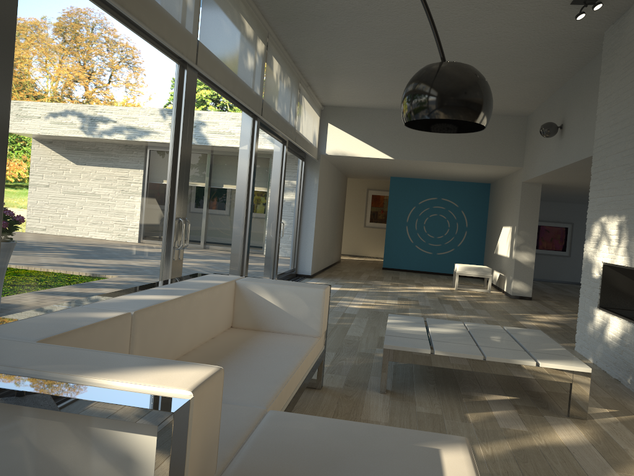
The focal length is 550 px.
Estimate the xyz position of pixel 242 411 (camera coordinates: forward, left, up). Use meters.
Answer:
(1.88, 0.25, -0.62)

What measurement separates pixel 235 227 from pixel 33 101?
3.18m

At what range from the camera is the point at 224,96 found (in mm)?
4856

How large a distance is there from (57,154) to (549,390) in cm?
342

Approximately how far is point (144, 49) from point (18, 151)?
1294mm

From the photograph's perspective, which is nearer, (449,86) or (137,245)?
(449,86)

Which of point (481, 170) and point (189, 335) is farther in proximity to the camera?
point (481, 170)

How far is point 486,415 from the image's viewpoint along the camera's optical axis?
3167 mm

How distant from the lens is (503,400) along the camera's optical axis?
348cm

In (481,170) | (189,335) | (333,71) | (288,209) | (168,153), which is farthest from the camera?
(481,170)

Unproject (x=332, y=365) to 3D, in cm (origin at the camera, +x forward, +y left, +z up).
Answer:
(397, -11, -98)

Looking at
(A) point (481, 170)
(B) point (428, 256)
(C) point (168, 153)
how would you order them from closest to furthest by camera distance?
1. (C) point (168, 153)
2. (A) point (481, 170)
3. (B) point (428, 256)

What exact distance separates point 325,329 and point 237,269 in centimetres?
259

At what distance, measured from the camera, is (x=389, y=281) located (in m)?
10.4

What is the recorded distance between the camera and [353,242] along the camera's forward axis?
1690 centimetres

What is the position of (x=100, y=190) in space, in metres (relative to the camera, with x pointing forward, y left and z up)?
(3.03, 1.19, 0.22)

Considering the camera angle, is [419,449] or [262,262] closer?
[419,449]

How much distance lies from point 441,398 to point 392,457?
194 centimetres

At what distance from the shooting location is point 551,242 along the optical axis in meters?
13.4

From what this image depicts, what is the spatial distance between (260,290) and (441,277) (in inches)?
376

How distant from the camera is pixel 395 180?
42.3ft

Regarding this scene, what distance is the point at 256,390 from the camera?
6.91 ft

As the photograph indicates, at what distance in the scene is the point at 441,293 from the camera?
29.8 feet
